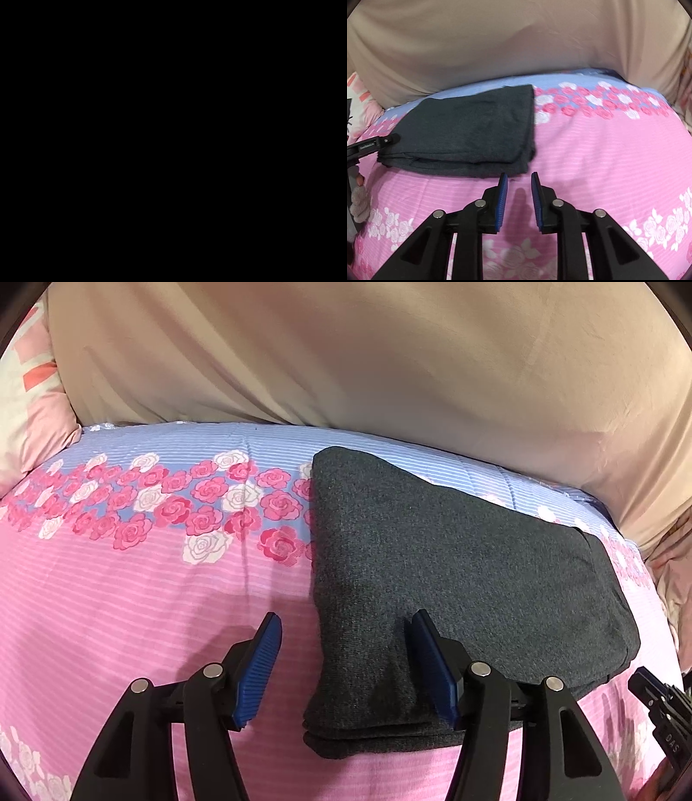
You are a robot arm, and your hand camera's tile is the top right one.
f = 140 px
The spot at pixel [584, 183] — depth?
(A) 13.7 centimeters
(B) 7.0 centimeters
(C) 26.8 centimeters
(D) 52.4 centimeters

(A) 13.7 centimeters

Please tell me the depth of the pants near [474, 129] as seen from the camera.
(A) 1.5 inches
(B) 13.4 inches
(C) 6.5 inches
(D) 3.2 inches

(C) 6.5 inches

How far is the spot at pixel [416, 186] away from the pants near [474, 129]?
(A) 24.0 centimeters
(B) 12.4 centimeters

(B) 12.4 centimeters

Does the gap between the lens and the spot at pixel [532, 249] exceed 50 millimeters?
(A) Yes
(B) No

(A) Yes

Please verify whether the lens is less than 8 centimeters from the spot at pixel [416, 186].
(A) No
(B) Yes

(A) No

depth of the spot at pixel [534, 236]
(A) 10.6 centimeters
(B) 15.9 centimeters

(A) 10.6 centimeters

